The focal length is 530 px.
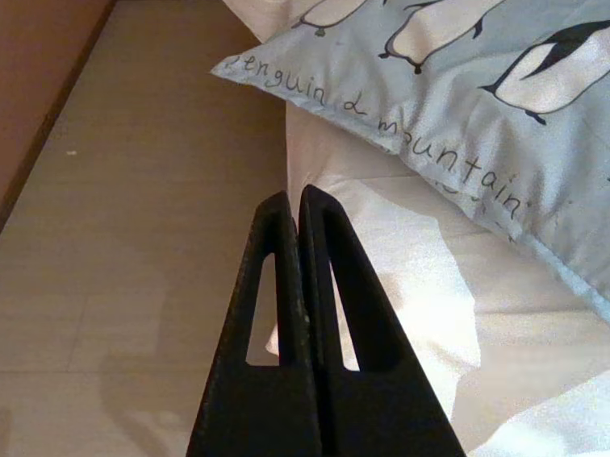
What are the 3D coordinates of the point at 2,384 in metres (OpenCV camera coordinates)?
(-0.590, 0.307, 0.966)

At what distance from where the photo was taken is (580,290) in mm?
378

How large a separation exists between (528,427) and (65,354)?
2.900ft

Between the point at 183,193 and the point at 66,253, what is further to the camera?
the point at 183,193

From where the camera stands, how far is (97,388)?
974mm

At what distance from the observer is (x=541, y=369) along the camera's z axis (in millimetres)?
455

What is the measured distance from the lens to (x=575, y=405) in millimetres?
457

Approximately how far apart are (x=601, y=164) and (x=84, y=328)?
0.99 m

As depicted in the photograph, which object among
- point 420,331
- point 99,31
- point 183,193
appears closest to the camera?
point 420,331

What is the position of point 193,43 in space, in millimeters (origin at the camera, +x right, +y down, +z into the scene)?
(-409, -676, 1892)

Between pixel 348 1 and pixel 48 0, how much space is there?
1358 mm

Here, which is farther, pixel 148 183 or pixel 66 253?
pixel 148 183

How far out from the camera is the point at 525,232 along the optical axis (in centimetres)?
40.6

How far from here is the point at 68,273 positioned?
1157 mm

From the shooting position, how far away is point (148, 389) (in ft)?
3.22

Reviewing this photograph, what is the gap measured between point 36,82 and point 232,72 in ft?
3.73

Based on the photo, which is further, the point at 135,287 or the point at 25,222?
the point at 25,222

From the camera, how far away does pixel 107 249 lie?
1212 mm

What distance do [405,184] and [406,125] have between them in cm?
7.5

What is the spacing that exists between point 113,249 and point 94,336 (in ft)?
0.79

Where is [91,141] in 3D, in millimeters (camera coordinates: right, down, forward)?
(-625, -256, 1484)

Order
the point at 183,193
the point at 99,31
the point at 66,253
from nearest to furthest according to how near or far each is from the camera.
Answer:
the point at 66,253, the point at 183,193, the point at 99,31

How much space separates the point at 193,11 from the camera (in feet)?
6.78
